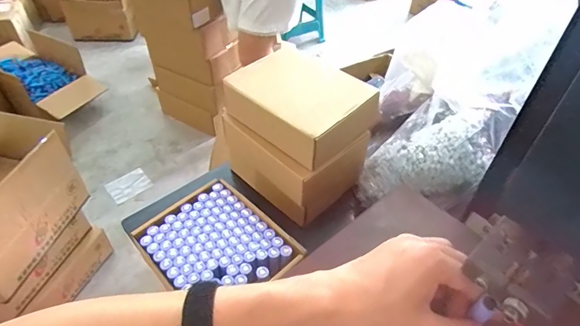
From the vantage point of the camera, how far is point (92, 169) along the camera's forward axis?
4.885 feet

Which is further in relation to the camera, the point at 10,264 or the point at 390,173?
the point at 10,264

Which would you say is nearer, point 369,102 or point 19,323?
point 19,323

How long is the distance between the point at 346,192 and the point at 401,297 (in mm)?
323

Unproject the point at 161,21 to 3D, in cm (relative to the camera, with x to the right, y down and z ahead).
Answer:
(-45.6, -50.2, 134.5)

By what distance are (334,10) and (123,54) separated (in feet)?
4.696

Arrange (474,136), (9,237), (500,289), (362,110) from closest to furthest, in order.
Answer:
(500,289) → (474,136) → (362,110) → (9,237)

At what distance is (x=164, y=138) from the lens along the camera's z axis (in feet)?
5.221

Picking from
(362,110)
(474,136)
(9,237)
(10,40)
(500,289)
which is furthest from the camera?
(10,40)

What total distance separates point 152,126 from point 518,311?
1.594 meters

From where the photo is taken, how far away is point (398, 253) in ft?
0.929

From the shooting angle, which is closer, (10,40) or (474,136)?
(474,136)

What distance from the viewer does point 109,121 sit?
165.8 cm

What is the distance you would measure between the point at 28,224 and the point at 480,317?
3.189ft

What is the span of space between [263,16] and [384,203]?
3.000 ft

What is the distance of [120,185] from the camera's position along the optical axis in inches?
56.30

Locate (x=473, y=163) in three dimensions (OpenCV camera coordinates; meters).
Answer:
(0.208, 0.000, 0.428)

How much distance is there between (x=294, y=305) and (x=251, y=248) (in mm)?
187

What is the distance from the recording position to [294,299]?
0.268 m

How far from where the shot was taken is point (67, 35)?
2.129m

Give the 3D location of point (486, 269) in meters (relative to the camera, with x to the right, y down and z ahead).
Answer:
(0.134, 0.072, 0.256)

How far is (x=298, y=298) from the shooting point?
0.879 feet

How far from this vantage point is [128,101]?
5.724ft
